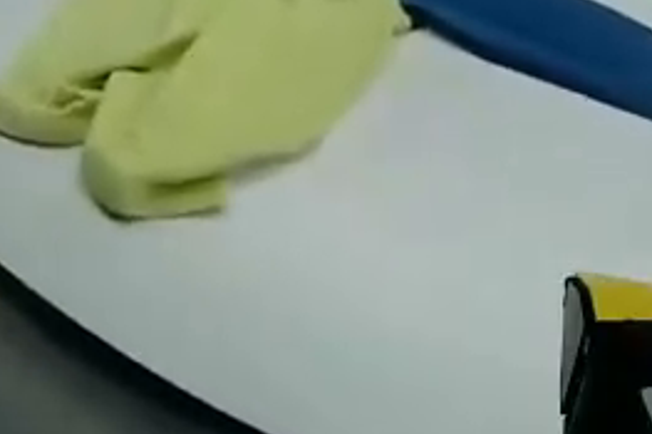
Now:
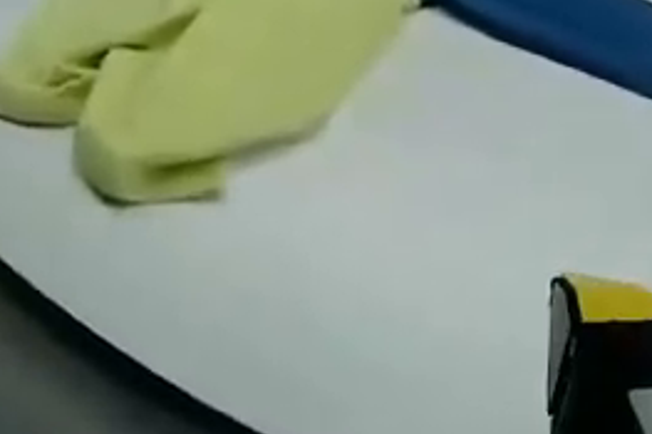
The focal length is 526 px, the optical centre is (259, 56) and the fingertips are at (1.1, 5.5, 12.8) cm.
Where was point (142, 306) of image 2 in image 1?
[148, 314]
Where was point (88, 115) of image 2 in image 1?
[93, 135]
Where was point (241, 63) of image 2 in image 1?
[240, 84]
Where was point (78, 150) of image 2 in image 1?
[84, 168]
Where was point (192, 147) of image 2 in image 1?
[194, 165]
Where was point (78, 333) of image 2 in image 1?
[81, 338]
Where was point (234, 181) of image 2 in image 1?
[236, 197]
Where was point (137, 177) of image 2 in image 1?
[142, 194]
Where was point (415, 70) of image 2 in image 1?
[407, 90]
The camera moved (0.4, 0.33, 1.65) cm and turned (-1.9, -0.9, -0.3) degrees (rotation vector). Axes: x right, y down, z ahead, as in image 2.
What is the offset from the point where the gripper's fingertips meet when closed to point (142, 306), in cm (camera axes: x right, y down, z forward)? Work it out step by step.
In image 1: (148, 314)
Lens distortion: large, but it has little effect on this depth
Corrected for the turn = (148, 314) rotated by (1.9, 0.9, 0.3) degrees = (157, 291)
Parallax in x = 157 − 142 = 15 px
Pixels from centre = 157 − 259 = -102 px
Depth = (focal length × move right − pixels from centre × move ahead) / parallax = (526 × 0.4 − (-102) × 1.65) / 15 = (210.4 − (-168.3)) / 15 = 378.7 / 15 = 25.2 cm
Right of the camera ≈ -6.2 cm
Down from the camera ≈ 13.3 cm
Offset = (right, down, depth) − fingertips = (-6.2, 13.3, 25.2) − (1.1, 5.5, 12.8) = (-7.3, 7.8, 12.4) cm
If I closed now, would that point be between the fingertips? no
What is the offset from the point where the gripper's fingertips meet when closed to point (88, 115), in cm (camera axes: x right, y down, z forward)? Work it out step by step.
In image 1: (93, 135)
Lens distortion: small
Corrected for the turn = (93, 135) rotated by (1.9, 0.9, 0.3) degrees = (102, 116)
Parallax in x = 102 − 88 = 14 px
Pixels from centre = 102 − 259 = -157 px
Depth = (focal length × move right − pixels from centre × move ahead) / parallax = (526 × 0.4 − (-157) × 1.65) / 14 = (210.4 − (-259.05)) / 14 = 469.45 / 14 = 33.5 cm
Right of the camera ≈ -11.4 cm
Down from the camera ≈ 3.9 cm
Offset = (right, down, depth) − fingertips = (-11.4, 3.9, 33.5) − (1.1, 5.5, 12.8) = (-12.5, -1.6, 20.7) cm
If I closed now, would that point be between the fingertips? no
